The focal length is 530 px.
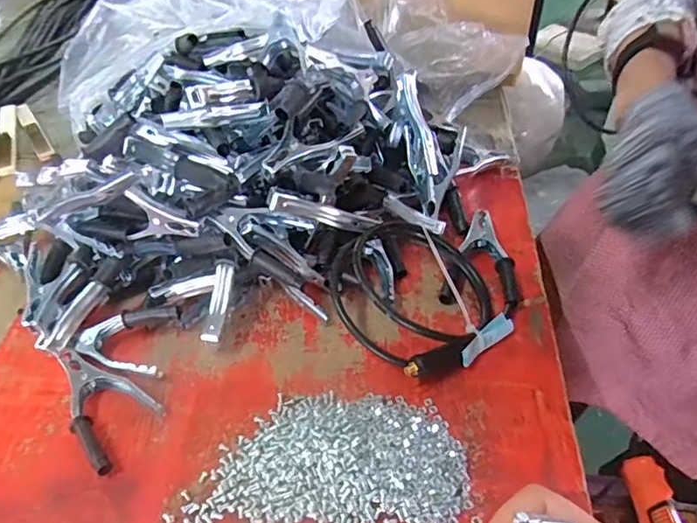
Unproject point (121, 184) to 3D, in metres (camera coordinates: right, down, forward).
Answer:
(-0.227, -0.074, 0.539)

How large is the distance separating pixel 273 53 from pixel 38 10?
0.984 metres

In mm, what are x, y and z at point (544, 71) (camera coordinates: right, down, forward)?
(720, -686, 2135)

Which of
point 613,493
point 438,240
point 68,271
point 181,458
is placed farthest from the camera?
point 613,493

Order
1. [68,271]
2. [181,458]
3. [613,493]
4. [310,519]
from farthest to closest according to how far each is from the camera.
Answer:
[613,493] > [68,271] > [181,458] > [310,519]

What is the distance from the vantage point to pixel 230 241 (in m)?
0.556

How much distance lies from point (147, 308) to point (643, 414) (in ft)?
2.151

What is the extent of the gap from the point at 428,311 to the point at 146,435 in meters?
0.326

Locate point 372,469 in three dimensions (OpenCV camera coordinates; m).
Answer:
(0.021, 0.183, 0.450)

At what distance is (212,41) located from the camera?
81.8 centimetres

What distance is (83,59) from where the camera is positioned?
0.890 meters

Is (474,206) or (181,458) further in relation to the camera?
(474,206)

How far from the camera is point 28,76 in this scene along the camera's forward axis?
106.2 cm

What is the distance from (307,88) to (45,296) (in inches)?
14.21

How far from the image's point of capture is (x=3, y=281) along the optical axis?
0.653 m

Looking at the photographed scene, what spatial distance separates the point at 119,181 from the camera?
0.536 metres

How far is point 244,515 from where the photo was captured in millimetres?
430

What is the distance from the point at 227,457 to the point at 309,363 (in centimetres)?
13.1

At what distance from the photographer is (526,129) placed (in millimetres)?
1942

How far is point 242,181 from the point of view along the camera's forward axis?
599 millimetres

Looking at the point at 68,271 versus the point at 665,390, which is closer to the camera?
the point at 68,271

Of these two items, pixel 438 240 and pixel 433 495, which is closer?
pixel 433 495

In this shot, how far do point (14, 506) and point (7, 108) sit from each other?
0.777 m
